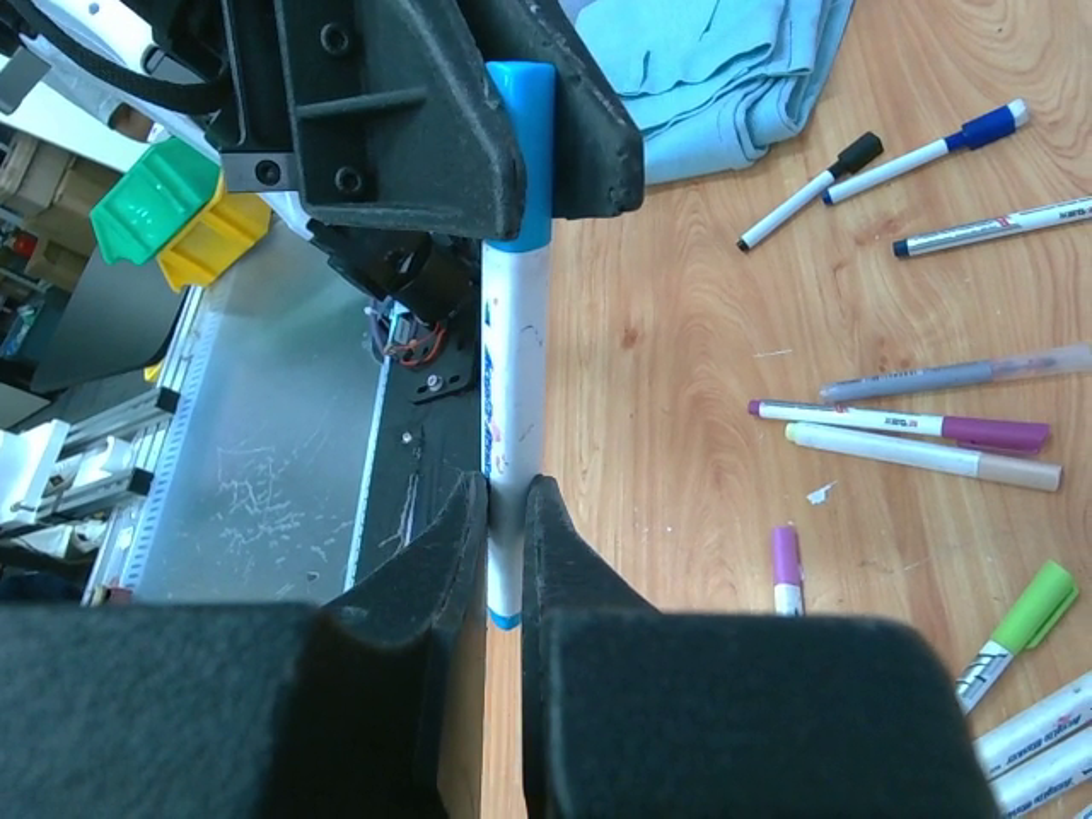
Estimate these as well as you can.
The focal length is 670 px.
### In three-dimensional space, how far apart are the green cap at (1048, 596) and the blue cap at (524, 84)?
~0.301 m.

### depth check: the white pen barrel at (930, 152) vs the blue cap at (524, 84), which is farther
The white pen barrel.

